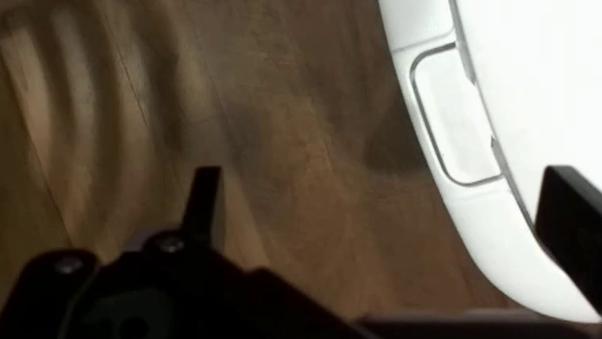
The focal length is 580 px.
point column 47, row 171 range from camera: 111.8 centimetres
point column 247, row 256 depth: 106.9 centimetres
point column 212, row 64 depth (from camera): 99.2 centimetres
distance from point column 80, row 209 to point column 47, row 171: 10.0 centimetres
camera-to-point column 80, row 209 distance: 112.3 centimetres
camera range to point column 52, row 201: 113.1 centimetres
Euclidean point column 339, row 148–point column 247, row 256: 26.8 centimetres
